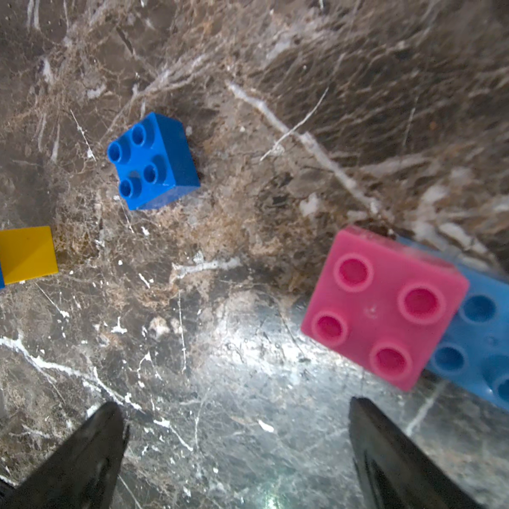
> For someone opposite the camera, to bring the studded blue brick at 151,156 closer to the red lego block at 388,294, should I say move it to your right or left?
Left
> Would the right arm have the shorter reach to the studded blue brick at 151,156, if arms stood at the photo's left and right edges?
No
> If something struck the red lego block at 388,294 on its right as seen in the photo, would the red lego block at 388,294 move toward the middle or the edge of the frame?
The middle
> Starting at the camera, which would the arm touch after the shorter straight move, the red lego block at 388,294 or the studded blue brick at 151,156?
The red lego block
